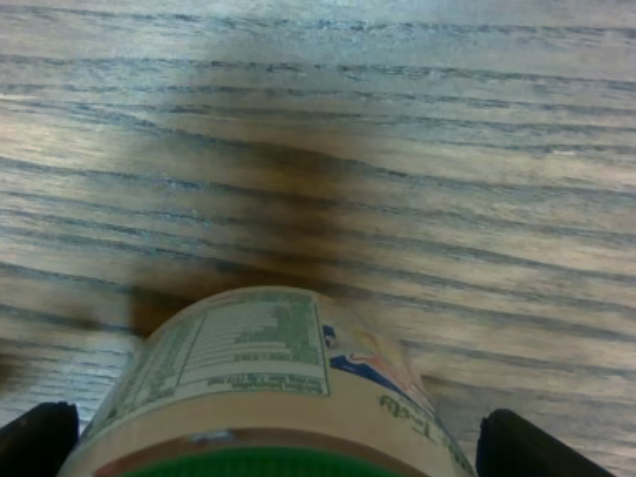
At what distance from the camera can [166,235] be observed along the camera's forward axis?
112mm

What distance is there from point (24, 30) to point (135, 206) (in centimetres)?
4.1

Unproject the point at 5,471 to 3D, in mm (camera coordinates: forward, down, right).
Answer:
(70, 32, -43)

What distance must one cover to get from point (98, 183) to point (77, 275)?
0.02 m

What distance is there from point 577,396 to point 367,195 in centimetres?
6.7

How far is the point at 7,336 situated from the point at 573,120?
0.13m

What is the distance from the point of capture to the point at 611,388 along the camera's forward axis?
12.6 centimetres

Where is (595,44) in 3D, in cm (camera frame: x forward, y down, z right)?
(11.1, -3.9, 5.5)

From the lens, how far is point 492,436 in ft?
0.30

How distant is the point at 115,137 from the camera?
0.352ft

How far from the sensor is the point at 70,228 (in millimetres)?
110

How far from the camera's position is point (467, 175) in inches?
4.50

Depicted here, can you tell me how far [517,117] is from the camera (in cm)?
11.3

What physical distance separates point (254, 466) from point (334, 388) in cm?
1.9

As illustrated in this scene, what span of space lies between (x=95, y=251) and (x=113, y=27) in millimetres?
46

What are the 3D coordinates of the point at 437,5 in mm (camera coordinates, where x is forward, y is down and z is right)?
(107, -46, 23)

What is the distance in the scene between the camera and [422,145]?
112 mm

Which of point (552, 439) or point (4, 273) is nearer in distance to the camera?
point (552, 439)

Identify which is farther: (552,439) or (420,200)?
(420,200)

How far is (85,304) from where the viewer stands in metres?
0.11
